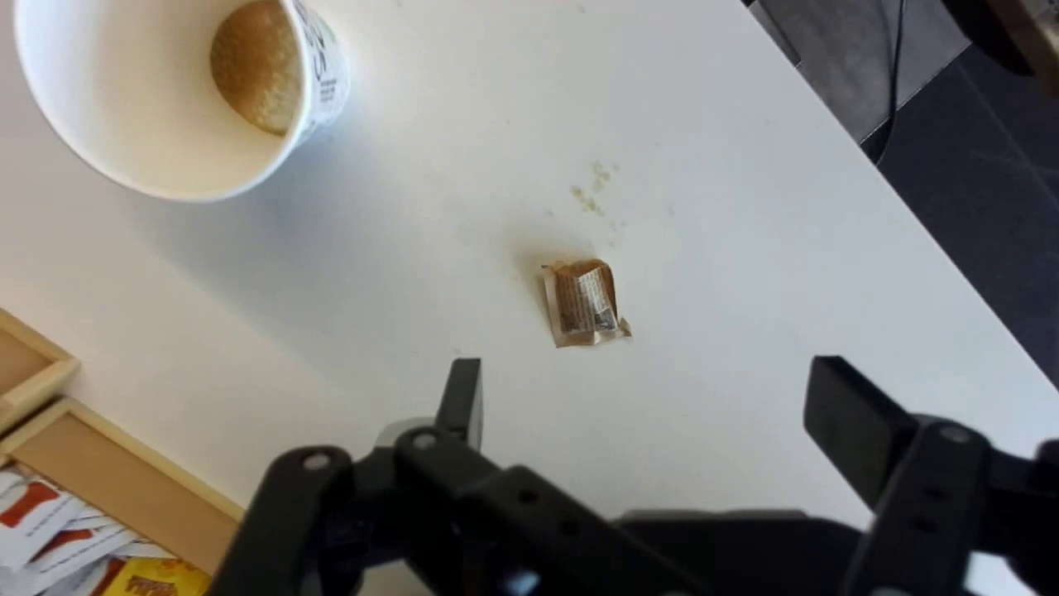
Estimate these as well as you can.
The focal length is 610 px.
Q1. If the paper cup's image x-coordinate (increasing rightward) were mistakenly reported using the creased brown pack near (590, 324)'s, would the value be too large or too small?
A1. too large

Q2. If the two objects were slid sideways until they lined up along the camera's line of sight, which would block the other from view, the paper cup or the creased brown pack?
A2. the paper cup

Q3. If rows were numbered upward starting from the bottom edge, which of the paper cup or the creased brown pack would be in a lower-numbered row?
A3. the creased brown pack

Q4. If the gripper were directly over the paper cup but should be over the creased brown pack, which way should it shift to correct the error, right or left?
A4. right

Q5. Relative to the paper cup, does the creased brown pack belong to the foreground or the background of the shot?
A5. the background

